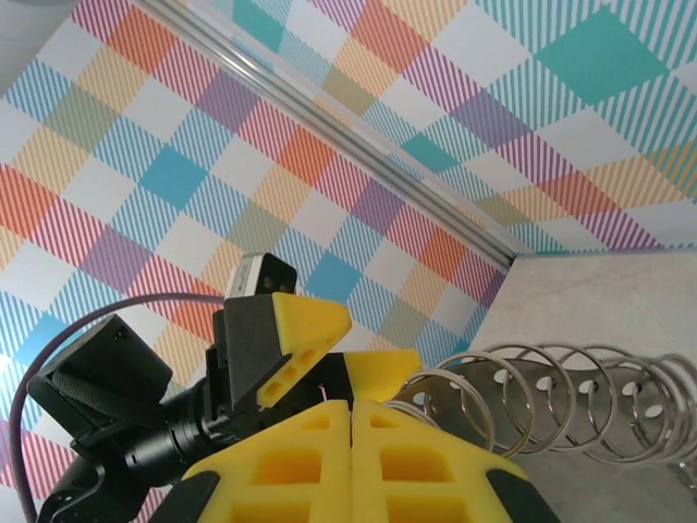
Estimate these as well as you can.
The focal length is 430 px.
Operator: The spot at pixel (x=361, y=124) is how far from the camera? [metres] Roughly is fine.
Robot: 0.78 m
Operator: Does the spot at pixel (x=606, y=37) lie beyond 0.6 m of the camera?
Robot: No
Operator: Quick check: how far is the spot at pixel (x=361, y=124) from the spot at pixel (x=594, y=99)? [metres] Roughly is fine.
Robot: 0.41 m
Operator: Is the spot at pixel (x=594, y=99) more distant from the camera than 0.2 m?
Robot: Yes
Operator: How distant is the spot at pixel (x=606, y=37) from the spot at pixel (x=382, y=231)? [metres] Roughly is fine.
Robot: 0.53 m
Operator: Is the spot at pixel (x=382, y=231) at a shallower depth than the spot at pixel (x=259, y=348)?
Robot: No
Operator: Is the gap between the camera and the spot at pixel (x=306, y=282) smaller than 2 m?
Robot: Yes
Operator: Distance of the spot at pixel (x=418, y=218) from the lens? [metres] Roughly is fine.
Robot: 0.89 m
